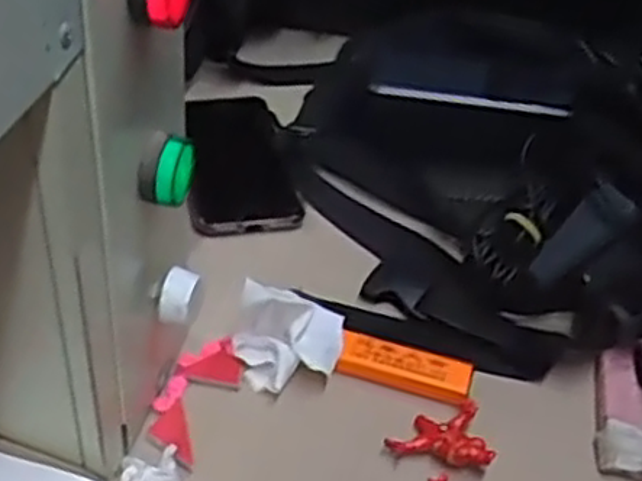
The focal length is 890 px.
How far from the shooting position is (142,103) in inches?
13.14

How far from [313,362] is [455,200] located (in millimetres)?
181

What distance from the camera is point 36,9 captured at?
24.2cm

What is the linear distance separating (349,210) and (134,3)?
283 mm

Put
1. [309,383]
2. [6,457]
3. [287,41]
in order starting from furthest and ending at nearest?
[287,41] > [309,383] > [6,457]

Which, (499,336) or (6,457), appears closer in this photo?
(6,457)

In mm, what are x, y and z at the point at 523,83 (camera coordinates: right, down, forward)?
(135, -106, 637)

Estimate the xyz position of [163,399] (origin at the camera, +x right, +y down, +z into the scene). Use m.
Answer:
(-0.079, 0.080, 0.439)

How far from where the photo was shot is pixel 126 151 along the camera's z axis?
0.343m

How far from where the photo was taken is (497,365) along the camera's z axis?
0.476m

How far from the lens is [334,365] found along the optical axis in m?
0.456

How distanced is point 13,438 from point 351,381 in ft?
0.563

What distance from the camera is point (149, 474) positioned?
38.3cm

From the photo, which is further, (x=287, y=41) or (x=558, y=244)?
(x=287, y=41)

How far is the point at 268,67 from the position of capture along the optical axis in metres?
0.690

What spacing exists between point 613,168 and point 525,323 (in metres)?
0.101

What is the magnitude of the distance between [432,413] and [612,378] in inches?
3.66

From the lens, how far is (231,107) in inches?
24.86

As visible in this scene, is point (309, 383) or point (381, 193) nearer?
point (309, 383)

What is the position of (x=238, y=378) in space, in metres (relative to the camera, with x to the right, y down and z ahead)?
(-0.043, 0.071, 0.453)

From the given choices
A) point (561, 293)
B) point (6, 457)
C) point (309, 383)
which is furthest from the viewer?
point (561, 293)

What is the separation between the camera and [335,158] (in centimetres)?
59.0

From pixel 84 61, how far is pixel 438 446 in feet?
0.823
